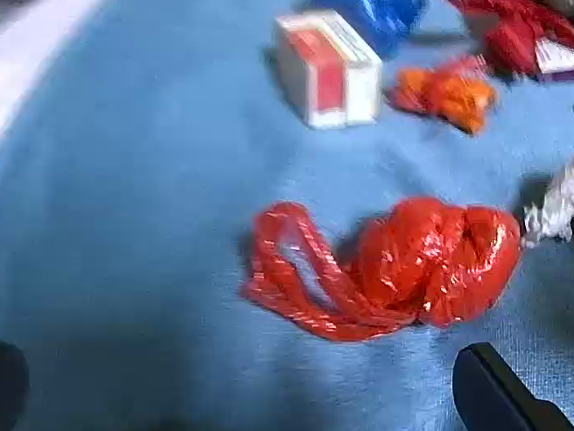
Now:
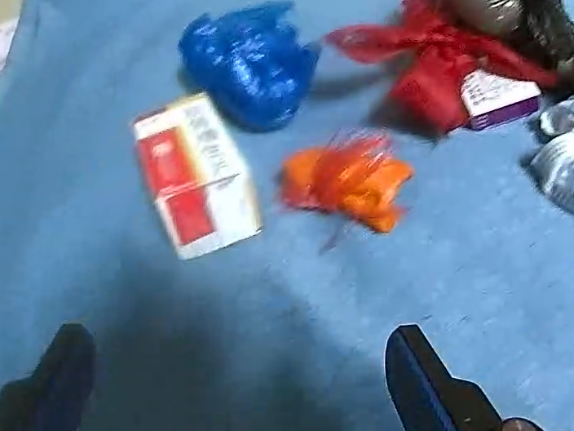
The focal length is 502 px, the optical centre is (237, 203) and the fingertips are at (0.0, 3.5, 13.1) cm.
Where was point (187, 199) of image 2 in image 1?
[334, 73]
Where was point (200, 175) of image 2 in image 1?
[342, 56]
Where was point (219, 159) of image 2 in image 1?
[358, 49]
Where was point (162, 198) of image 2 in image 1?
[311, 66]
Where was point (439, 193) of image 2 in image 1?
[513, 115]
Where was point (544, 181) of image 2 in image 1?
out of view
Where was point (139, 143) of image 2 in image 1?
[284, 35]
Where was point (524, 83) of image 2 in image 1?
out of view
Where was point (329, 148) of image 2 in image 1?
[433, 68]
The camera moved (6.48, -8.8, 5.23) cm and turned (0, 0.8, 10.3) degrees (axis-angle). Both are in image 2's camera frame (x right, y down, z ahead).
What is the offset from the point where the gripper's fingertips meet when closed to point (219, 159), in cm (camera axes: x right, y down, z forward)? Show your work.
Same point in image 1: (358, 49)
Lens distortion: too large to triangulate
Depth: about 25.7 cm
Right of the camera = (x - centre x) * depth / focal length = (219 - 237) * 25.7 / 502 = -0.9 cm
Down from the camera = (y - centre y) * depth / focal length = (159 - 203) * 25.7 / 502 = -2.3 cm
Offset = (right, down, depth) - fingertips = (-0.9, -2.3, 25.7) - (0.0, 3.5, 13.1) = (-0.9, -5.8, 12.6) cm
Would the fingertips close on that exact spot? no
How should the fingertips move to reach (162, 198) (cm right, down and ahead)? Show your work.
Same point in image 1: (311, 66)
Lens distortion: small
With the camera's turn undone = (311, 66) rotated by (0, -0.8, -10.3) degrees = (278, 56)
Parallax in y = 56 - 198 = -142 px
Pixels from centre = 56 - 203 = -147 px
Depth = (focal length * move down - pixels from centre * move ahead) / parallax = (502 * (-8.8) - (-147) * 5.23) / (-142) = (-4417.6 - (-768.81)) / (-142) = -3648.79 / (-142) = 25.7 cm
Right of the camera = (x - centre x) * depth / focal length = (162 - 237) * 25.7 / 502 = -3.8 cm
Down from the camera = (y - centre y) * depth / focal length = (198 - 203) * 25.7 / 502 = -0.3 cm
Offset = (right, down, depth) - fingertips = (-3.8, -0.3, 25.7) - (0.0, 3.5, 13.1) = (-3.8, -3.8, 12.6) cm
Would the fingertips close on that exact spot? no
